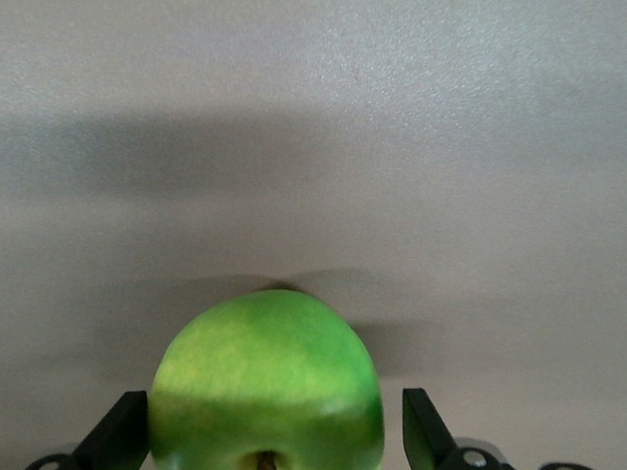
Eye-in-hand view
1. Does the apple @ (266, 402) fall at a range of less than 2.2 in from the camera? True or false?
false
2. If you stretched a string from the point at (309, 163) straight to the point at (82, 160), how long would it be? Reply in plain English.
The distance from the point at (309, 163) to the point at (82, 160) is 3.5 in.
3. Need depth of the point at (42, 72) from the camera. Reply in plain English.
Seen from the camera, the point at (42, 72) lies at a depth of 6.2 in.
